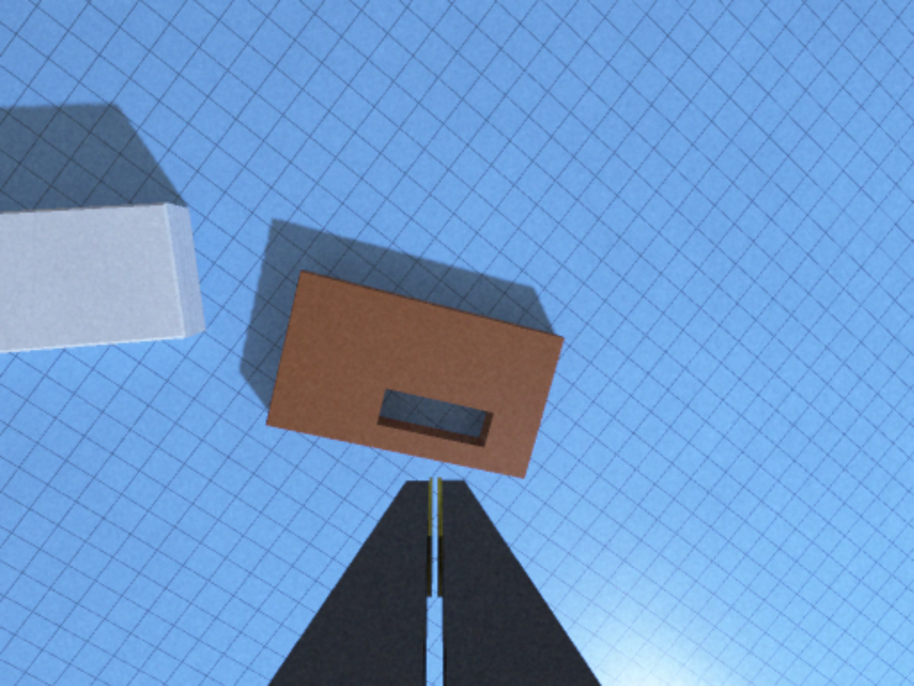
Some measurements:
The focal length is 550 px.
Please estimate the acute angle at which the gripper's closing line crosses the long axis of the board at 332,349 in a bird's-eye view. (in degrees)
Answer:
Roughly 14°.
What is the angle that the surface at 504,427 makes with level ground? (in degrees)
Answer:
Roughly 0°.
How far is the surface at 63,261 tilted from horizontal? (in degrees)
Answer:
Roughly 0°.
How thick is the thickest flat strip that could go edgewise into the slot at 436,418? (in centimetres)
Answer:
Roughly 1.5 cm.
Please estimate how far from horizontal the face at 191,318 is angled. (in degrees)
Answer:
Roughly 89°.
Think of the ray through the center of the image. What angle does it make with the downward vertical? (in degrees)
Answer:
Roughly 11°.
